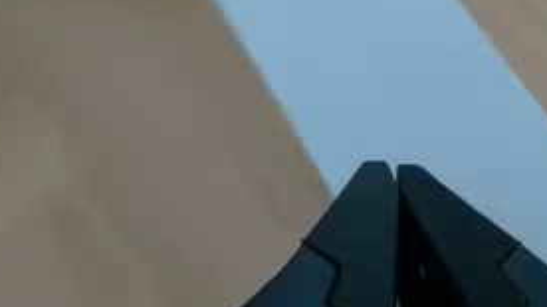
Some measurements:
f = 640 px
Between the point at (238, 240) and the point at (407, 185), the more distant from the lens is the point at (238, 240).
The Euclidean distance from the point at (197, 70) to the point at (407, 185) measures 6.6 in.
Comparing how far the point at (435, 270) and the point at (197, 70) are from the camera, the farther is the point at (197, 70).
